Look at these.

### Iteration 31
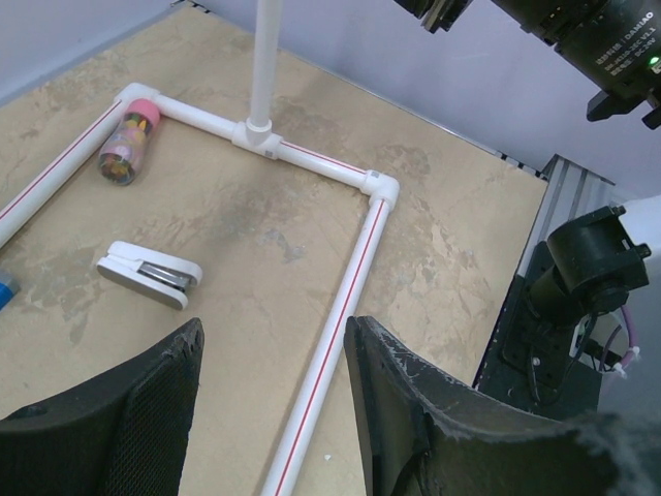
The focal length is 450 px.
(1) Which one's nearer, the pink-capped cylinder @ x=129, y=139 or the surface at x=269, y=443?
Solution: surface at x=269, y=443
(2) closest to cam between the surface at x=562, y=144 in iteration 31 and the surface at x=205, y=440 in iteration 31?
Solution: surface at x=205, y=440 in iteration 31

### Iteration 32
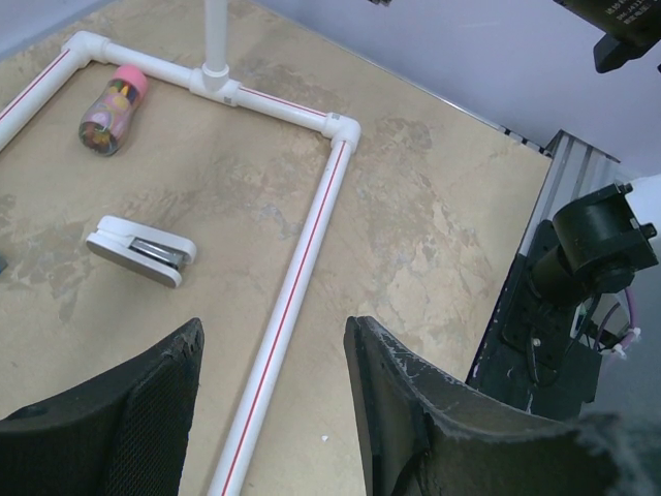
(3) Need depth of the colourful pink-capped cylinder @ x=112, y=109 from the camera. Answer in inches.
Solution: 19.6
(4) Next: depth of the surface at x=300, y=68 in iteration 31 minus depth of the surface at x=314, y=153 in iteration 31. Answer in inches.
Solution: 5.5
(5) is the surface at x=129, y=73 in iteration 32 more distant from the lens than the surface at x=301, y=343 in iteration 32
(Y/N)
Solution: Y

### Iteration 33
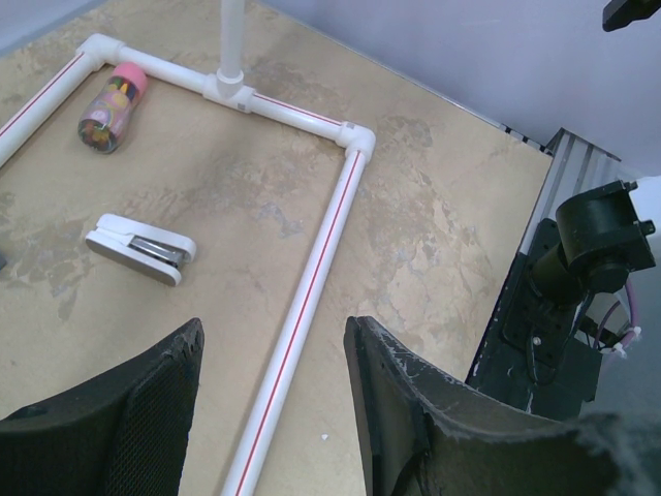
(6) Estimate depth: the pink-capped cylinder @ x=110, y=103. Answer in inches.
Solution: 19.5
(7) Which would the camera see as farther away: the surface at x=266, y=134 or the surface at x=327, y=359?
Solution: surface at x=266, y=134
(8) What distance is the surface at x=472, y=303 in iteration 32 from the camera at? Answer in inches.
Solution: 20.2

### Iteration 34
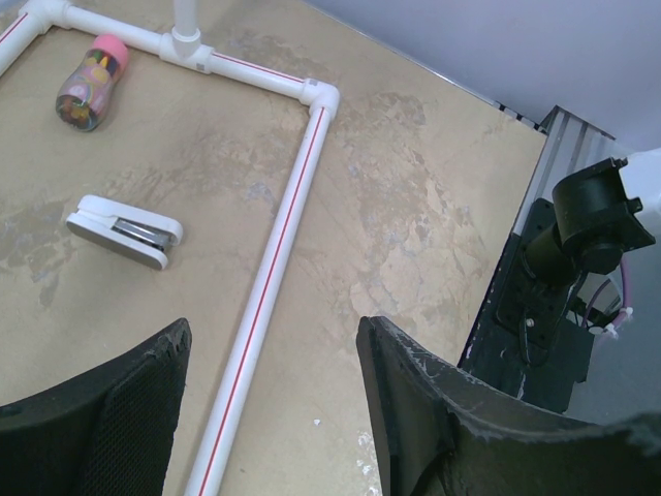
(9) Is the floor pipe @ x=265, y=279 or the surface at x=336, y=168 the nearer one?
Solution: floor pipe @ x=265, y=279
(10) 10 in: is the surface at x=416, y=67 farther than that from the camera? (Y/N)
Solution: Y
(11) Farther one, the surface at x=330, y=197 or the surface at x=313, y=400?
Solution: surface at x=330, y=197
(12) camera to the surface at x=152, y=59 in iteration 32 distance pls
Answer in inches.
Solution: 22.6
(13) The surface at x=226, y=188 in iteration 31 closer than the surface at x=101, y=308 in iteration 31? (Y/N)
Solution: N
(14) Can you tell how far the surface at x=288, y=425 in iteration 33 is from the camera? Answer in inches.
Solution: 15.8
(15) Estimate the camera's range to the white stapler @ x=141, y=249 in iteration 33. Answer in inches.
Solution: 16.9
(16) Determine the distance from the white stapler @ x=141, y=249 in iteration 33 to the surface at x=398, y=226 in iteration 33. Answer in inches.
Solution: 11.6
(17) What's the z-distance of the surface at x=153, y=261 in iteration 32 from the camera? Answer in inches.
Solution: 16.8
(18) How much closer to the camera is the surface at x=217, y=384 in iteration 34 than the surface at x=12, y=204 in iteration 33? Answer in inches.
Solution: 2.4
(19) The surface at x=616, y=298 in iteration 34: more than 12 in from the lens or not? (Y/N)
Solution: Y
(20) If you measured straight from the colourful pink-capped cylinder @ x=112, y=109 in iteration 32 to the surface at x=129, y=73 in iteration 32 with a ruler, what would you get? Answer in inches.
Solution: 2.7
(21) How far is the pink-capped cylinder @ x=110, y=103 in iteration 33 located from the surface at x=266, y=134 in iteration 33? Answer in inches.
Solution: 7.4
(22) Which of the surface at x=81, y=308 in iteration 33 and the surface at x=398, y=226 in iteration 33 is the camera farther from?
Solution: surface at x=398, y=226 in iteration 33
